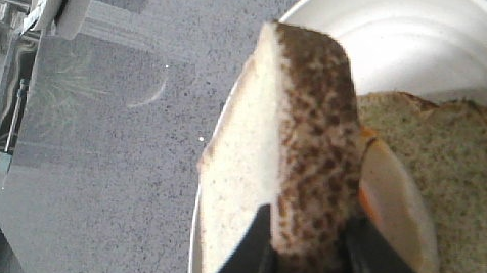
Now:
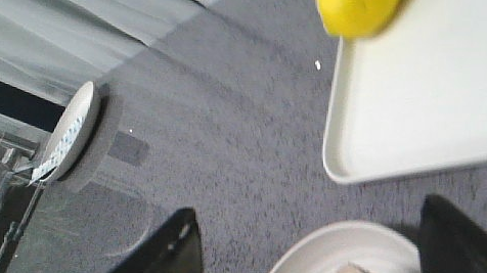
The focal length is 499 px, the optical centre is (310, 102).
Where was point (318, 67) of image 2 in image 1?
out of view
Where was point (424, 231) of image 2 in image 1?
on the gripper
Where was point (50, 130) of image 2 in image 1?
out of view
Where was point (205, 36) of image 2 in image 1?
out of view
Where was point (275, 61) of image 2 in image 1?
out of view
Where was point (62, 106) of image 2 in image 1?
out of view
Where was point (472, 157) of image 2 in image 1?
out of view
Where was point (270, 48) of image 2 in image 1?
out of view
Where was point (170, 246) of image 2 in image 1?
on the gripper
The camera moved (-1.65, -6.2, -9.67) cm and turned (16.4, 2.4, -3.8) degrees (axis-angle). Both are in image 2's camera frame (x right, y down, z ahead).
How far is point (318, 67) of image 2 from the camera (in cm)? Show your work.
Match in image 1: out of view, so can't triangulate
Estimated depth: about 43.3 cm
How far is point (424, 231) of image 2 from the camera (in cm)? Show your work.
Match in image 1: it moves with the camera, so can't triangulate
Estimated depth: about 11.9 cm
